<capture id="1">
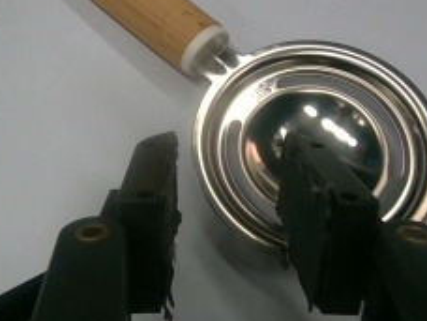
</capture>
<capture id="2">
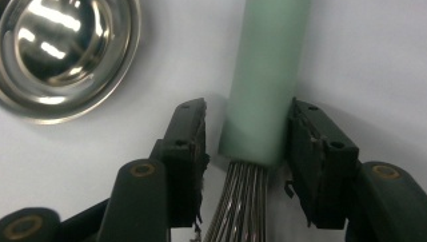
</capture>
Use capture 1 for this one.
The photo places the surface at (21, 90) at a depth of 15 cm.
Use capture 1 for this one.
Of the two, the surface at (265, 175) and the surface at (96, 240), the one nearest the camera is the surface at (96, 240).
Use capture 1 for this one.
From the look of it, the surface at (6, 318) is 6 cm from the camera.
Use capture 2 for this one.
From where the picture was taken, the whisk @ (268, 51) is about 9 cm away.
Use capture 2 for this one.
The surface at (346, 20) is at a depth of 11 cm.
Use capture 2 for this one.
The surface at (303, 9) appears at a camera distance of 9 cm.
